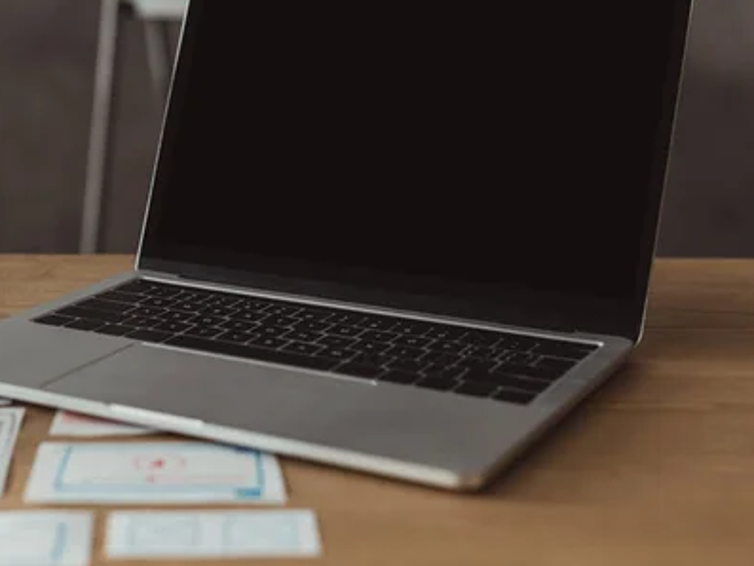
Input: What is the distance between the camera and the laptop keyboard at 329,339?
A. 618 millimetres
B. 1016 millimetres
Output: B.
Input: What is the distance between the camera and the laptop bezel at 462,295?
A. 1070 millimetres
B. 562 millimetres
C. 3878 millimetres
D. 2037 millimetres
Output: A.
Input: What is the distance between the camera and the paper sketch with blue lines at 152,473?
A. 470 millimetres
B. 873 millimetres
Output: B.
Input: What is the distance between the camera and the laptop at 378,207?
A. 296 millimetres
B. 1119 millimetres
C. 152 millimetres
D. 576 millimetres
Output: B.
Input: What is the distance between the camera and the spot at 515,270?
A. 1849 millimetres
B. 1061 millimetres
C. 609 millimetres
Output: B.
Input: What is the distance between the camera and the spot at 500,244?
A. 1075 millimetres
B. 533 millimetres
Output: A.
